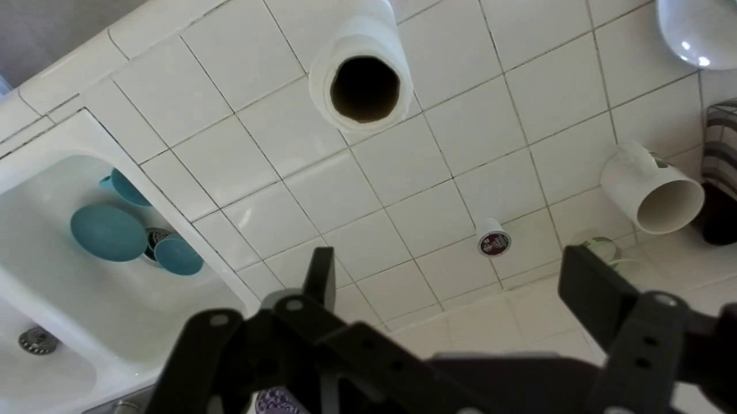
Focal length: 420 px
1. For the log: distance between the roll near (369,43) and the sink near (103,310)? Round it.
35 inches.
2. What's the straight distance from pixel (501,21) over to pixel (546,338)? Round it.
18 inches.
3. Please tell me the depth of the roll near (369,43) as seen from the camera. Round it.
10 inches.
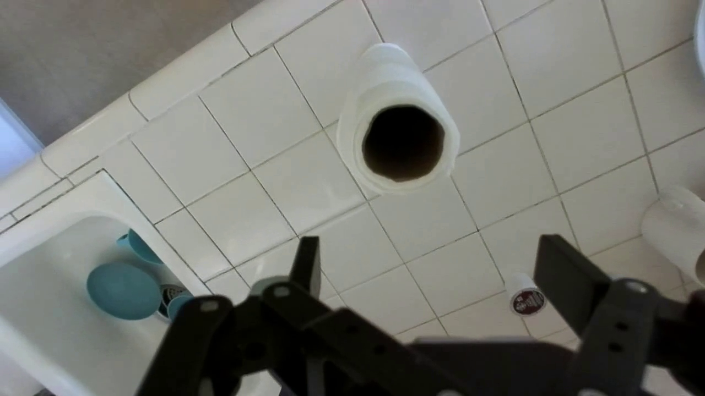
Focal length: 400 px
4. For the log: distance between pixel (415,371) and pixel (398,262)? Round it.
20 inches.
5. What's the straight distance from the small cup near (528,300) over to the sink near (83,201)? Round it.
25 inches.
6. Please tell me the depth of the sink near (83,201) as seen from the camera. Round it.
22 inches.
